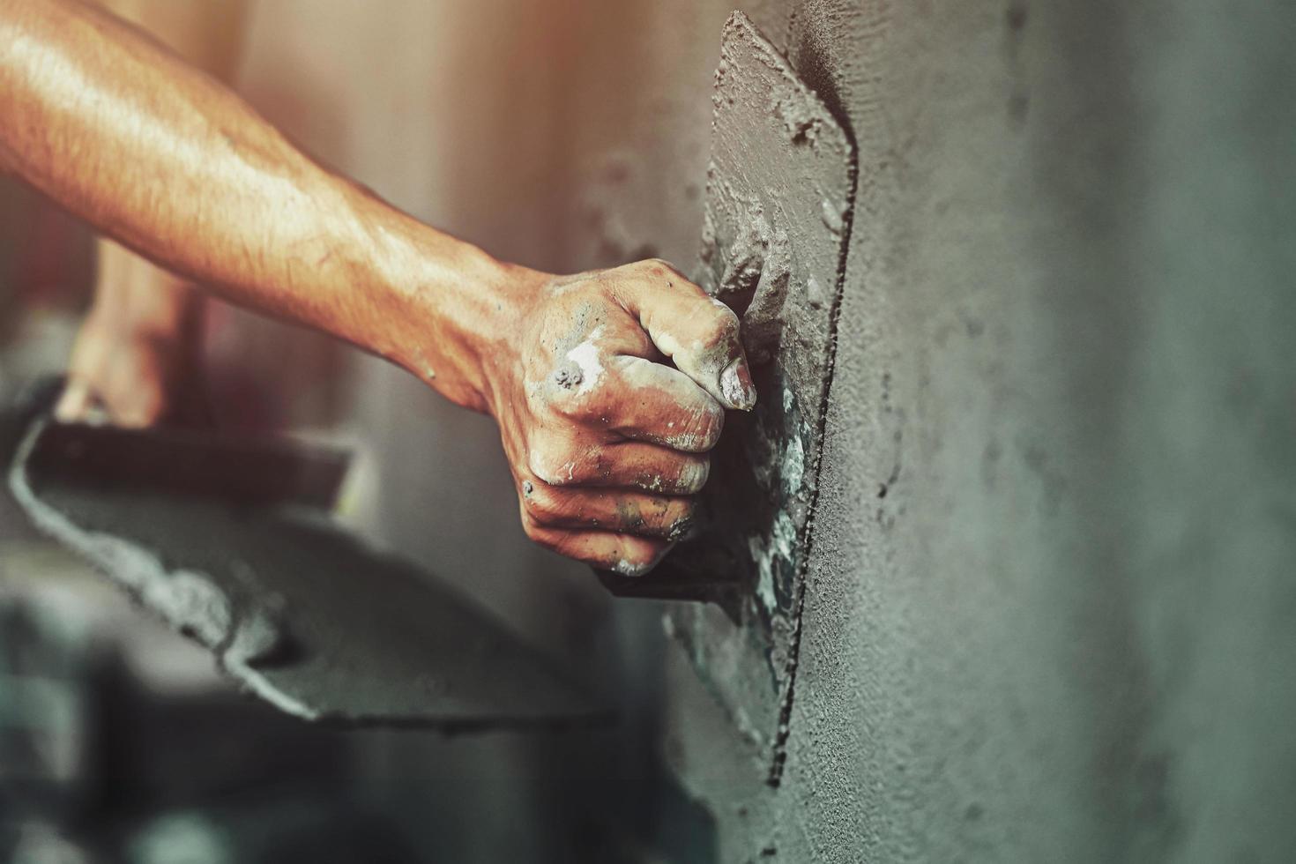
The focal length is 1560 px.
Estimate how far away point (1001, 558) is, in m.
0.44
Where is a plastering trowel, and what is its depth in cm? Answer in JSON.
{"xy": [792, 380], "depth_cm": 52.9}
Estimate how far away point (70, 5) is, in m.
0.62
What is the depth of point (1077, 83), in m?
0.42
